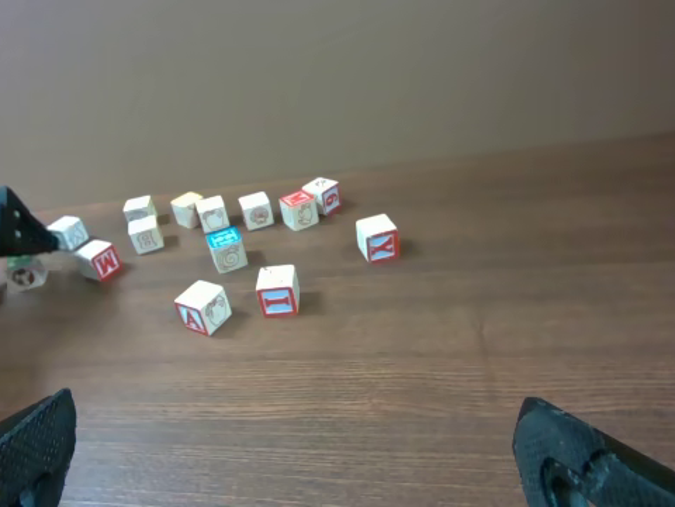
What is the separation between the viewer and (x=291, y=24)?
0.51 m

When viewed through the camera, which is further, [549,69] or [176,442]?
[549,69]

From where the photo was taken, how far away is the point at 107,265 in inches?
17.75

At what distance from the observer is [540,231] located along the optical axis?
425mm

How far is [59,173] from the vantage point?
0.61 meters

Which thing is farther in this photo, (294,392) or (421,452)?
(294,392)

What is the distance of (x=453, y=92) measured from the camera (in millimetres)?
543

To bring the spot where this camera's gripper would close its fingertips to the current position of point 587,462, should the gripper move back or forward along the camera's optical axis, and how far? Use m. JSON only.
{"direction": "back", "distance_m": 0.018}

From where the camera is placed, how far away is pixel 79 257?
1.452 ft

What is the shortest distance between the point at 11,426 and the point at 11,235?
0.39 m

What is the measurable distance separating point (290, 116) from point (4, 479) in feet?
1.75

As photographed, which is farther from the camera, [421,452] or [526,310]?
[526,310]

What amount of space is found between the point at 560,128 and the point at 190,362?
496 millimetres

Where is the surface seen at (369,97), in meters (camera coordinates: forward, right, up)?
(0.549, 0.036, 0.185)

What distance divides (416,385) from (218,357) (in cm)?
14.6

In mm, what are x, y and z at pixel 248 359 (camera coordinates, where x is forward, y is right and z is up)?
(334, -67, -79)

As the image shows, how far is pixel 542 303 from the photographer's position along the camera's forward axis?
0.35 m

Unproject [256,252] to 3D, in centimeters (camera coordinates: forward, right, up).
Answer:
(45.7, -8.3, 0.1)

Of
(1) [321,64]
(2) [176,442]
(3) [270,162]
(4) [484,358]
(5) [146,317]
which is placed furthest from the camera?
(3) [270,162]

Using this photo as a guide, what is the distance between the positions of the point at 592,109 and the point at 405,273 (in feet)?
1.10

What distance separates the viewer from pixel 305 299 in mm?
386

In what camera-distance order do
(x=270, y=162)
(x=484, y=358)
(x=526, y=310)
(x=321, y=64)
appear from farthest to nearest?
(x=270, y=162), (x=321, y=64), (x=526, y=310), (x=484, y=358)

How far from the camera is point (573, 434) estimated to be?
8.1cm

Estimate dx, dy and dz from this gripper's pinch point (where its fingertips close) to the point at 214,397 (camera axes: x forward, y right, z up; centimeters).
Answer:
(21.2, -7.6, -6.4)

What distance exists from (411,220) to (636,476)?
0.41 m

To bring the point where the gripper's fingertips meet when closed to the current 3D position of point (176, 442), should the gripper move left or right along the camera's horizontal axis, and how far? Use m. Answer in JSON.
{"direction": "left", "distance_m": 0.093}

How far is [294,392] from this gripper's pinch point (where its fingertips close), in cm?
21.9
